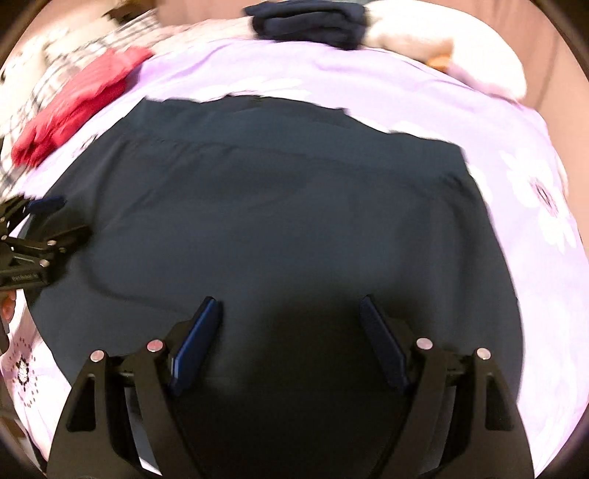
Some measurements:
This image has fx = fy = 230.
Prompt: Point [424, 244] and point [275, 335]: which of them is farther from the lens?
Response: point [424, 244]

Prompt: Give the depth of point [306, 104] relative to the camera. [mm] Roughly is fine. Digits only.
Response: 211

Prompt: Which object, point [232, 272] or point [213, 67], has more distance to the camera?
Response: point [213, 67]

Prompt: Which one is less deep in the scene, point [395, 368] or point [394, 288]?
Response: point [395, 368]

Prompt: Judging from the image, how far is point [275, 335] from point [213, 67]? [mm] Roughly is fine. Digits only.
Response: 575

